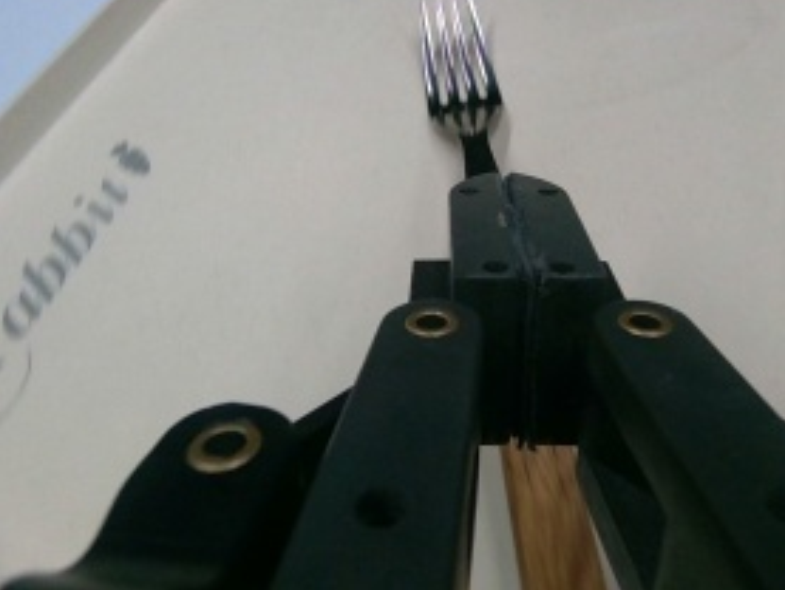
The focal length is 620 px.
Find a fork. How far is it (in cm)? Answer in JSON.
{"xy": [454, 60], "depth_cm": 21.1}
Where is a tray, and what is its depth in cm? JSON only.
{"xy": [160, 265], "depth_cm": 17.8}
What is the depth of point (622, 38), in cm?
21.2
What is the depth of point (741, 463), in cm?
5.6
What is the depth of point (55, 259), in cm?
18.3
